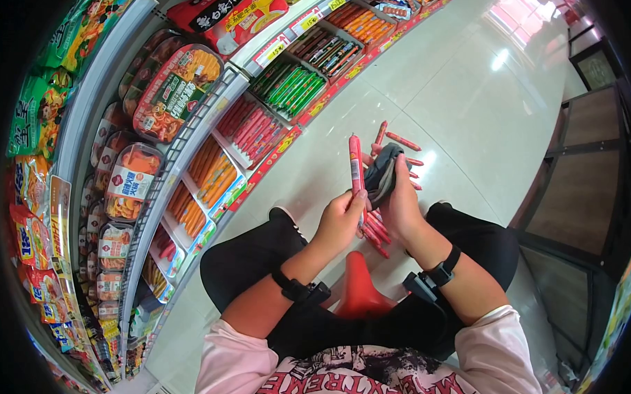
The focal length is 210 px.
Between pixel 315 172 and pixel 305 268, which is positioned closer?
pixel 305 268

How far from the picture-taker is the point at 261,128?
0.722 m

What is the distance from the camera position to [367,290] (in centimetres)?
64.4

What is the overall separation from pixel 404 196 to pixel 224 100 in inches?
16.17

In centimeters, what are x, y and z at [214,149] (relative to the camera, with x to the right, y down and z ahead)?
(-38.4, -18.2, 73.2)

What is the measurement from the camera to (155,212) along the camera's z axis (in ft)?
1.504

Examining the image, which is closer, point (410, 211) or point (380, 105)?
point (410, 211)

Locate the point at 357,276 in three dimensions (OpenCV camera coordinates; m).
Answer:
(0.149, 0.287, 0.726)

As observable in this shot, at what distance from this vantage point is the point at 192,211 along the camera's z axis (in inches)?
30.85

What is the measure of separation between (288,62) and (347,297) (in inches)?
33.00

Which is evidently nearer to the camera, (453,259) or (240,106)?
(453,259)

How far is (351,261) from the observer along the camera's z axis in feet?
2.699

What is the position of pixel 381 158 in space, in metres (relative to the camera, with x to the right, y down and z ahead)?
(0.114, -0.067, 0.352)

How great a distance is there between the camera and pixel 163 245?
2.751 ft

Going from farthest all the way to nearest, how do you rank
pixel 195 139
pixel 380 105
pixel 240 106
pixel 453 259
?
pixel 380 105, pixel 240 106, pixel 195 139, pixel 453 259

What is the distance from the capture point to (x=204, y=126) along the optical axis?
0.418 meters

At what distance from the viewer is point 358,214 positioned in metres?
0.345

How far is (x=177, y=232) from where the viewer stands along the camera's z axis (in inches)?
30.62

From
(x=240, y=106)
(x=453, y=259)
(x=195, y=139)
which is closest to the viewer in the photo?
(x=453, y=259)

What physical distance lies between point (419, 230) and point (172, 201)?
3.054ft

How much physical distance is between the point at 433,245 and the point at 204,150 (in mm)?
805

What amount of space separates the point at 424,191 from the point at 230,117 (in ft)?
2.831

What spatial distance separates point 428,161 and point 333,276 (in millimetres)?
669
